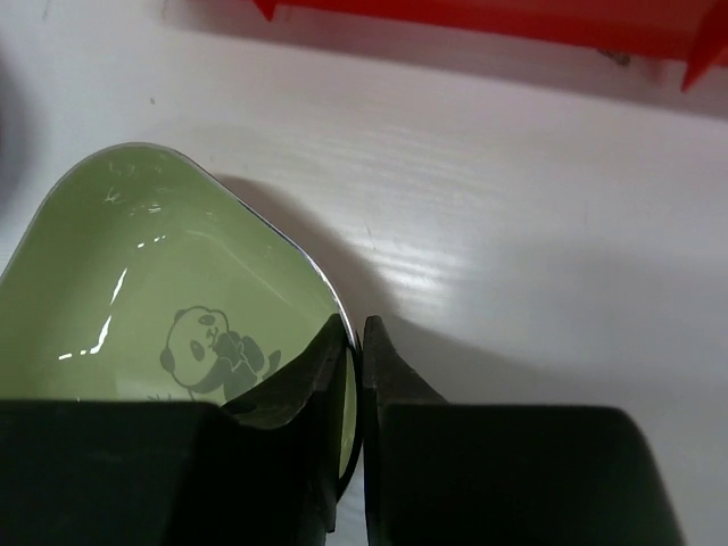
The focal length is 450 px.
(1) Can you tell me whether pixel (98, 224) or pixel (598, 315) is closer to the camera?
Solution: Pixel (598, 315).
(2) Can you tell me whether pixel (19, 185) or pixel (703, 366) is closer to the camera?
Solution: Pixel (703, 366).
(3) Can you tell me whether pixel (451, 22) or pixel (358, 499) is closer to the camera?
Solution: Pixel (358, 499).
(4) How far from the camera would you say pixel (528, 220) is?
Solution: 5.9 inches.
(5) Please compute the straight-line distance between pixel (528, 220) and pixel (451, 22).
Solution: 2.9 inches.
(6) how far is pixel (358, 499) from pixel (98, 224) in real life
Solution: 6.6 inches.
